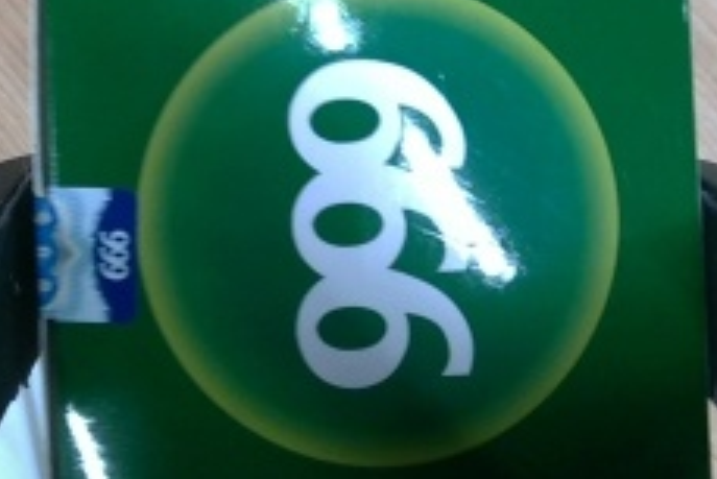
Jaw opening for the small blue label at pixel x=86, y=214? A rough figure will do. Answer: 1 centimetre
